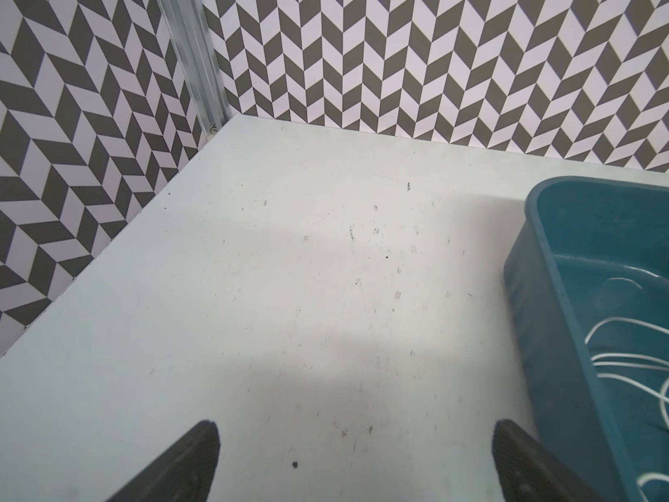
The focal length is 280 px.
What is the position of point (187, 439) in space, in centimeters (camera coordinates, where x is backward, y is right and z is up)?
(-7.9, -4.3, -5.1)

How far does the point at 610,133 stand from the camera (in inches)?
15.53

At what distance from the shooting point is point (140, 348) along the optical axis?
219 mm

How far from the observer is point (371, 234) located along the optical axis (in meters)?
0.30

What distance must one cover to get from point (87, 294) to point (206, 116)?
32.0 cm

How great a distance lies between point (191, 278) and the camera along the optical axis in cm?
26.7

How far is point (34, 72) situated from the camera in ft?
0.88

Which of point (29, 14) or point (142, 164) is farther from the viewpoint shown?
point (142, 164)

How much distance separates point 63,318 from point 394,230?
313 millimetres

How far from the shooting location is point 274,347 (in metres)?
0.22

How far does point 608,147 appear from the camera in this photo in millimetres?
405

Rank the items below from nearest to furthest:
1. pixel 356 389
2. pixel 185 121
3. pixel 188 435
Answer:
1. pixel 188 435
2. pixel 356 389
3. pixel 185 121

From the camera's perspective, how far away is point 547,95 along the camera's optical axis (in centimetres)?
38.7

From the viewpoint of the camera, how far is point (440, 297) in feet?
0.81

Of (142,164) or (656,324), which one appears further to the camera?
(142,164)

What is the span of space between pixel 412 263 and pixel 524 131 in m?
0.31

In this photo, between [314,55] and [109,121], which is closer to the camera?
[109,121]

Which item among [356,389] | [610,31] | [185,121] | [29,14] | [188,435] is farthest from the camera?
[185,121]

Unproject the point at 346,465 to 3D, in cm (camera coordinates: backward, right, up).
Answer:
(-16.3, 0.7, -12.3)

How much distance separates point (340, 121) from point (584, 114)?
1.136ft

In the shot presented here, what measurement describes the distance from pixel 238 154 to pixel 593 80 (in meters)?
0.48

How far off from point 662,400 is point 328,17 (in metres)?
0.49

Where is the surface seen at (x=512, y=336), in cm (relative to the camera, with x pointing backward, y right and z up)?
(-21.9, 14.6, -6.6)
